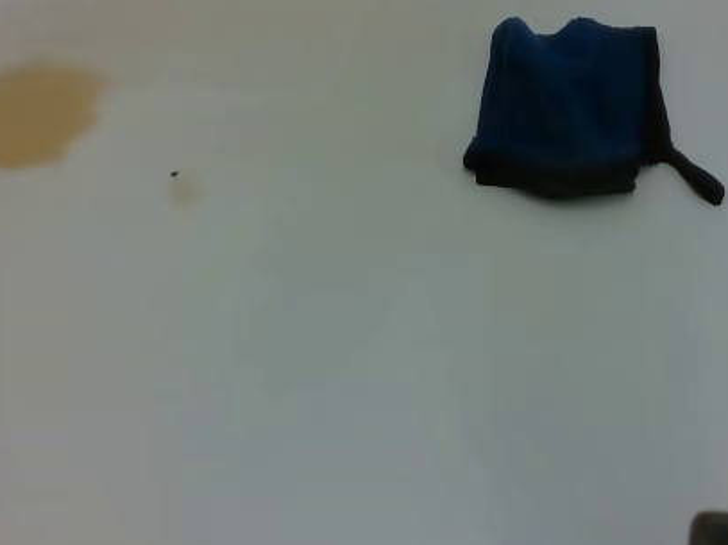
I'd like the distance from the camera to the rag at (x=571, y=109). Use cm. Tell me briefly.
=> About 59.5 cm.
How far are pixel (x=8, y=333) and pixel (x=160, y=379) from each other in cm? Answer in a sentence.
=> It comes to 8.4 cm.
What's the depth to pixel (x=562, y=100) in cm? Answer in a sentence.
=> The camera is 59.8 cm from pixel (x=562, y=100).
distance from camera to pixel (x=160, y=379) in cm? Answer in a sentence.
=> I'd estimate 53.1 cm.
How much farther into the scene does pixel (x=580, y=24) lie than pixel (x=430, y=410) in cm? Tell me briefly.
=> 12.8 cm.
